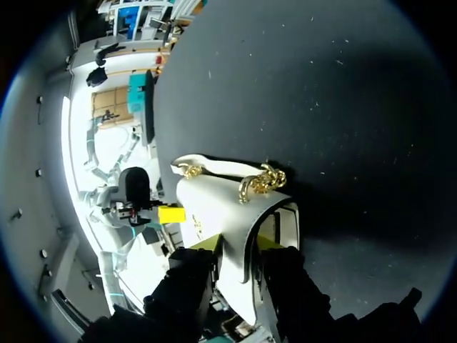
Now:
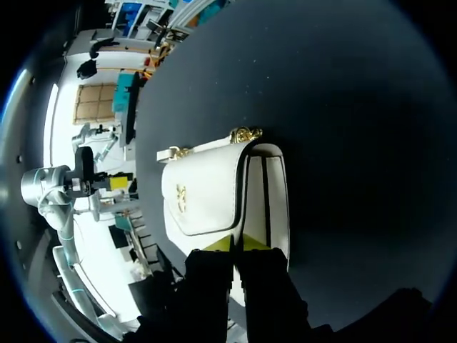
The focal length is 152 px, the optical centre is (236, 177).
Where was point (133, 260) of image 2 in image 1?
[165, 254]
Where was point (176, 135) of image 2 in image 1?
[199, 133]
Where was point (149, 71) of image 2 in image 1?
[161, 68]
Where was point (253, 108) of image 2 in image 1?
[329, 88]
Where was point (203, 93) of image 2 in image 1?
[231, 71]
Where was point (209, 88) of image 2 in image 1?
[240, 64]
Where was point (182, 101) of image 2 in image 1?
[202, 88]
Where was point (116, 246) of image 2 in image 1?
[147, 243]
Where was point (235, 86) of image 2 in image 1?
[286, 55]
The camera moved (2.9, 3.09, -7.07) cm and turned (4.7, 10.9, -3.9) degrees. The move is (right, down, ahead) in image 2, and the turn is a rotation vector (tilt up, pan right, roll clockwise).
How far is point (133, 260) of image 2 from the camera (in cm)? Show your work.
In image 1: (165, 254)
Lens distortion: too large to triangulate
Estimated depth ≈ 249.5 cm
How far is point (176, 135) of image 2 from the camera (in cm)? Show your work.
In image 1: (199, 133)
Lens distortion: too large to triangulate
Estimated depth ≈ 28.8 cm
